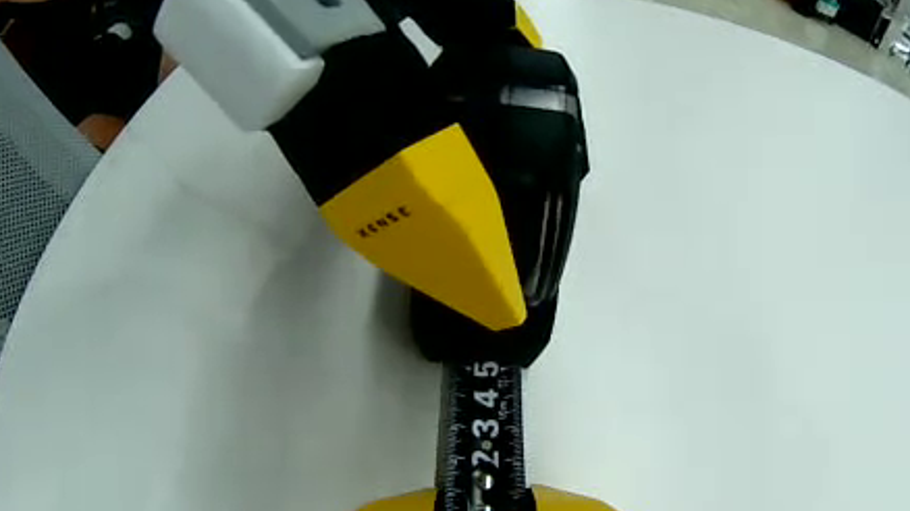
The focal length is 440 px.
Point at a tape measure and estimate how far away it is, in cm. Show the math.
Pixel: (480, 460)
Edge pixels: (441, 446), (522, 446)
Size in the image = 522 − 441 = 81 px
Real size ≈ 2.3 cm
Depth = focal length × real size / size in the image = 440 × 2.3 / 81 = 12.5 cm
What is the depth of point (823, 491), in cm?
12.3
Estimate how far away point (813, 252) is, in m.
0.188
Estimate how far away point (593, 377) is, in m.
0.150
